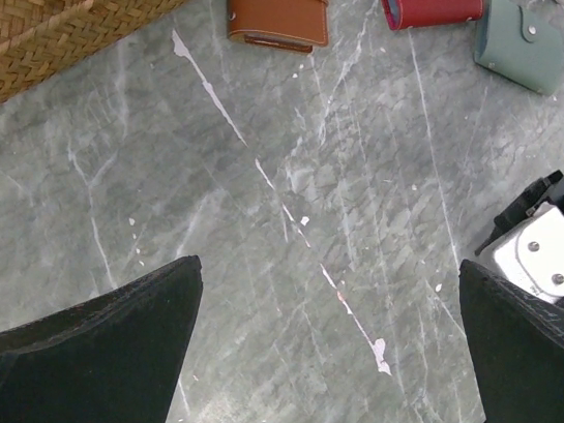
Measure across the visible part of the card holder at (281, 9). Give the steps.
Real size ≈ 7.9 cm
Opposite edges: (228, 9), (325, 9)
Apparent size = 325 - 228 = 97 px
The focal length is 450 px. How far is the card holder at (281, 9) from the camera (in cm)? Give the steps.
Depth = focal length · real size / apparent size = 450 · 7.9 / 97 = 36.6 cm
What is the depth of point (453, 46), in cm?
45.1
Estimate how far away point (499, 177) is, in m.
0.459
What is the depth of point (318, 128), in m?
0.379
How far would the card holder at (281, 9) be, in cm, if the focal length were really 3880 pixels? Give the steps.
Depth = focal length · real size / apparent size = 3880 · 7.9 / 97 = 316.0 cm
